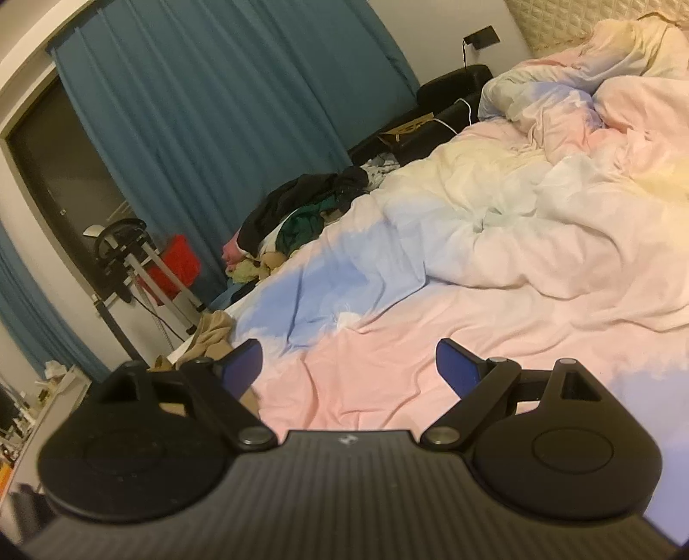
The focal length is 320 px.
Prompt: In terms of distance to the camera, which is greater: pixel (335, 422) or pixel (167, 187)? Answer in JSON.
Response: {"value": "pixel (167, 187)"}

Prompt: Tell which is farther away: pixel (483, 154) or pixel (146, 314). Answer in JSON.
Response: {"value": "pixel (146, 314)"}

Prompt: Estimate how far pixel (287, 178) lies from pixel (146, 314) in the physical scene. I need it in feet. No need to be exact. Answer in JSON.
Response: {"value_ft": 4}

